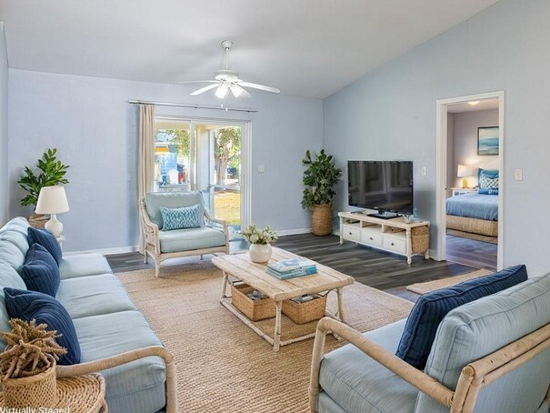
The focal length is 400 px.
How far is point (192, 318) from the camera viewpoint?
3454 mm

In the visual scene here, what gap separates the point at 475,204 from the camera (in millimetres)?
6954

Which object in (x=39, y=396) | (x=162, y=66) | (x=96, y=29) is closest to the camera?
(x=39, y=396)

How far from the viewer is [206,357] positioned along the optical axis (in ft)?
9.16

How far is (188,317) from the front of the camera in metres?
3.49

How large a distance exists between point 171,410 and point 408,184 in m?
4.64

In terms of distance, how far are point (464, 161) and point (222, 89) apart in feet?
23.6

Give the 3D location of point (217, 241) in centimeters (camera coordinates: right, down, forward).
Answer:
(-70, 43, 496)

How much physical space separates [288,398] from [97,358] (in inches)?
42.2

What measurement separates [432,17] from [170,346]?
455 centimetres

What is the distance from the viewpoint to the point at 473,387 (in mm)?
1210

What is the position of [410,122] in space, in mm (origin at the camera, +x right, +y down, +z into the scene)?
(1955, -1213, 5819)

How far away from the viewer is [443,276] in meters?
4.81

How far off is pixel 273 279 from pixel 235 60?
3.53m

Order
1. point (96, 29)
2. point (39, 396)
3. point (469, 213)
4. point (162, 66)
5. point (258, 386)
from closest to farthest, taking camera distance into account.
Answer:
point (39, 396), point (258, 386), point (96, 29), point (162, 66), point (469, 213)

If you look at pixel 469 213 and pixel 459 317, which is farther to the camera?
pixel 469 213

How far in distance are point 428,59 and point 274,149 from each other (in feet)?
9.57

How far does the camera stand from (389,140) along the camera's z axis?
6182 millimetres

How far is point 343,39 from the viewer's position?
5125 mm

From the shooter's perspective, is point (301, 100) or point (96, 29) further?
point (301, 100)

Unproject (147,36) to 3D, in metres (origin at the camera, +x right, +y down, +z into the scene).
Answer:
(-1.44, -1.92, 4.59)

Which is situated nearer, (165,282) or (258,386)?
(258,386)

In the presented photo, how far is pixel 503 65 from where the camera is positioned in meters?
4.60
